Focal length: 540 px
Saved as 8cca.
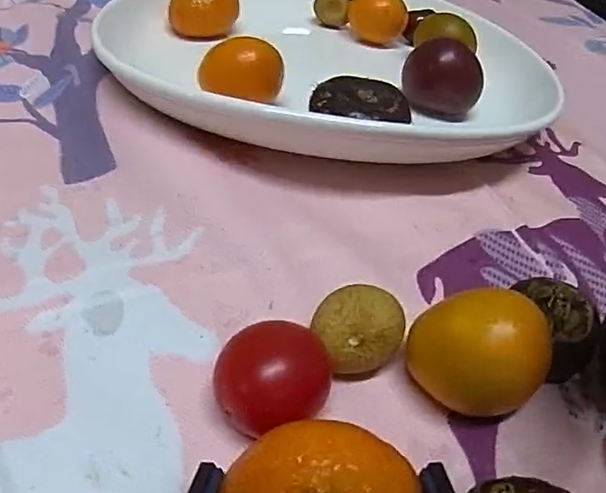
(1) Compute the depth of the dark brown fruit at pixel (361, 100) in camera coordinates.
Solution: about 8.7 inches
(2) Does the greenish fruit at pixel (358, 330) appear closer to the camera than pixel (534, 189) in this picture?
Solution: yes
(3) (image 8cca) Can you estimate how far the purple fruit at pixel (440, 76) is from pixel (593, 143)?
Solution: about 5.0 inches
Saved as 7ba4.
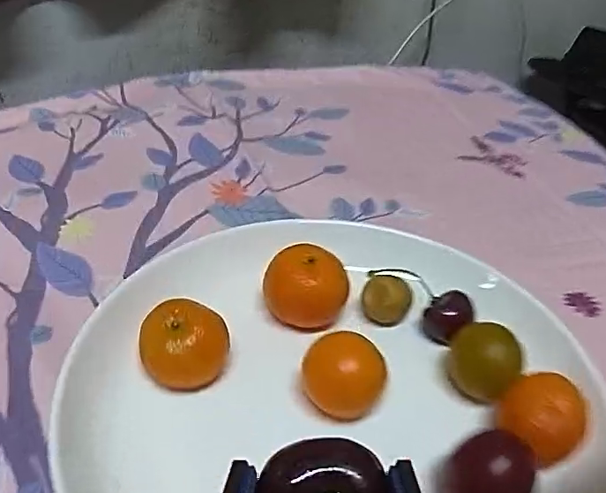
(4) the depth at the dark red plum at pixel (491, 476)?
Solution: about 7.3 inches
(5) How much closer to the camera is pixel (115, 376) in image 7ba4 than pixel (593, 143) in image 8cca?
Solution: 2.7 inches
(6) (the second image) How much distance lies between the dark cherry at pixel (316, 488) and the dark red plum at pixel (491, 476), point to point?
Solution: about 4.2 inches
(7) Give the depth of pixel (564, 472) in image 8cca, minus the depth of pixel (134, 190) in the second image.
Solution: -9.2 inches
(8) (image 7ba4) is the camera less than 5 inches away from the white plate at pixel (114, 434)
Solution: no
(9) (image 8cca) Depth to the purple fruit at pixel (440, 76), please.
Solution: about 9.8 inches
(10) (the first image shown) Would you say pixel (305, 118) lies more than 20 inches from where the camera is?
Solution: no
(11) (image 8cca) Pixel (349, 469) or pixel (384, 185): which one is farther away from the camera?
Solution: pixel (384, 185)
